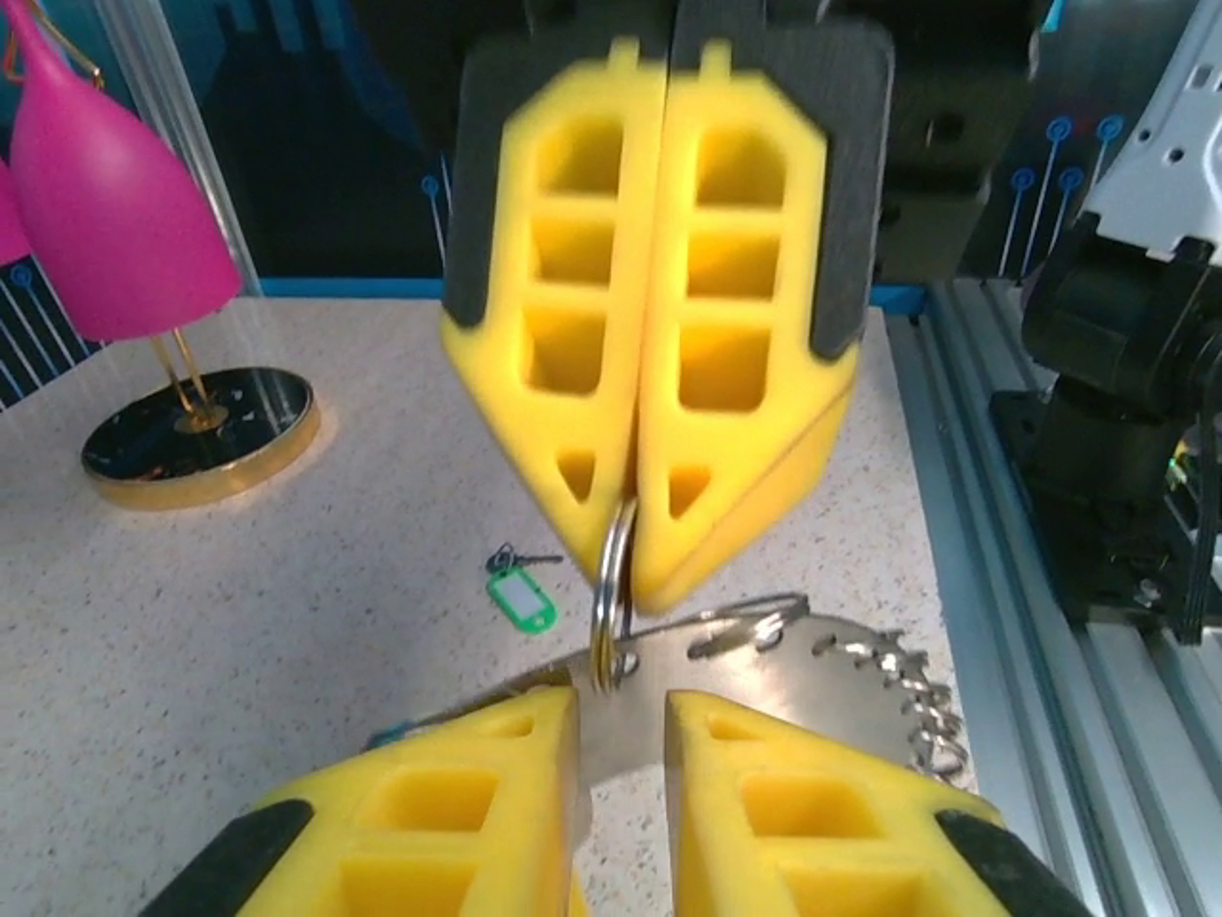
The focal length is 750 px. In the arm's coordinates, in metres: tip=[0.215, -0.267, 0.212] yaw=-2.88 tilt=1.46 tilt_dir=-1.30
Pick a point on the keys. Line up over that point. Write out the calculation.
Keys: pixel (520, 597)
Going straight down, the gripper lands at: (620, 730)
Offset right in the picture: about -0.069 m
Offset up in the picture: about 0.225 m
Picture right, in the arm's axes = (cos(yaw), sin(yaw)) = (cos(-2.88), sin(-2.88)) = (-0.966, -0.259)
Picture up, in the arm's axes = (-sin(yaw), cos(yaw)) = (0.259, -0.966)
Move = offset right * picture right + offset up * picture up = -0.069 * (-0.966, -0.259) + 0.225 * (0.259, -0.966) = (0.125, -0.199) m
New position = tip + move = (0.215, -0.267) + (0.125, -0.199) = (0.340, -0.466) m
Length of the move = sqrt(0.125^2 + (-0.199)^2) = 0.235 m
Lined up before the move (within 0.02 m)? 0.235 >= 0.02, so no
